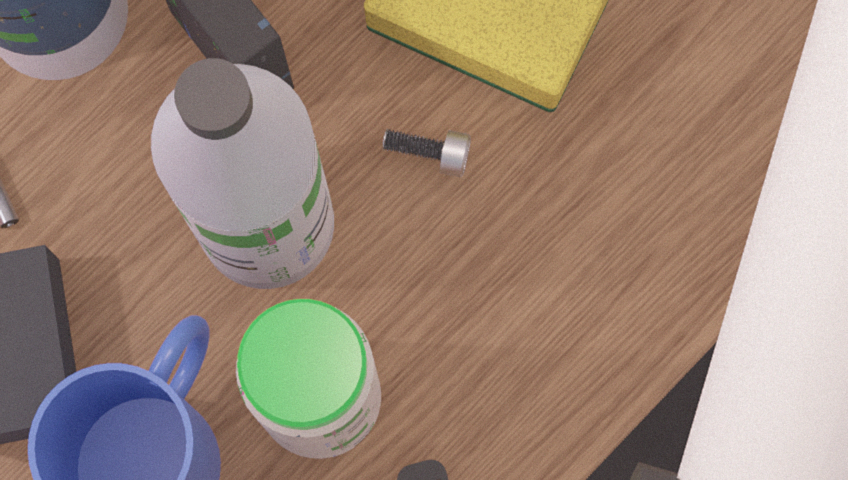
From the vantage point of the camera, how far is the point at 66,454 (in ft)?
2.794

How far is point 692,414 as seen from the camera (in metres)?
1.663

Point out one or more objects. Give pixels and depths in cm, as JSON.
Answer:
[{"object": "bolt", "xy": [439, 150], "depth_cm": 90.2}, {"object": "mug", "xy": [128, 419], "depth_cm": 88.4}]

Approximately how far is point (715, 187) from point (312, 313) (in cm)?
24.8

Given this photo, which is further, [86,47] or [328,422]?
[86,47]

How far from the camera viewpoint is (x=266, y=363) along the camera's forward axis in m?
0.773

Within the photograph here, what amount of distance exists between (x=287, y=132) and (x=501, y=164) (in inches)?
7.81

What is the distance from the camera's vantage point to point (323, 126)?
3.021 ft

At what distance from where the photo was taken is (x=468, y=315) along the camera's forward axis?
89.8 centimetres

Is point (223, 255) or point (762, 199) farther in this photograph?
point (223, 255)

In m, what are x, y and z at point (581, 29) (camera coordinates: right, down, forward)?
(0.080, -0.107, 0.895)

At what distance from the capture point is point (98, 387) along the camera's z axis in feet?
2.717

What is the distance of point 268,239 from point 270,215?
0.038 m

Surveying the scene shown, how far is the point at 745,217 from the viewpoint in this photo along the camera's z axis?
35.71 inches

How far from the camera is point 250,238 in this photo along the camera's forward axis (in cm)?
79.0

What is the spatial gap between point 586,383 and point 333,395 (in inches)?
6.72

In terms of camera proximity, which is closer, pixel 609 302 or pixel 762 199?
pixel 762 199

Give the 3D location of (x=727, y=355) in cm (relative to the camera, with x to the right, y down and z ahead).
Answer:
(8.3, 3.2, 48.3)
